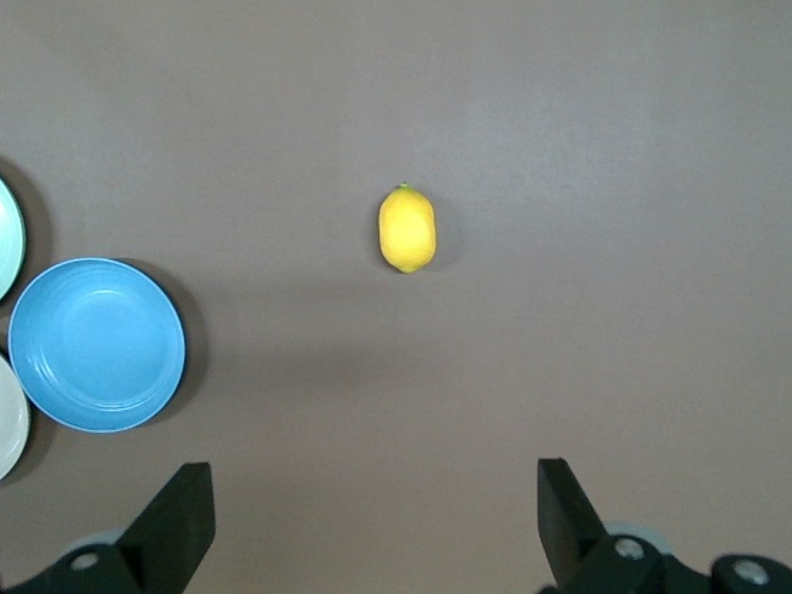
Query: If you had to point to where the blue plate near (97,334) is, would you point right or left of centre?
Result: left
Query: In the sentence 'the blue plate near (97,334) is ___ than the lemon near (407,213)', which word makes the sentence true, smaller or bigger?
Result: bigger
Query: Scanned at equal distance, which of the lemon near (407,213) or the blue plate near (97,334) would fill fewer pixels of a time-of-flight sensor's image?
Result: the lemon
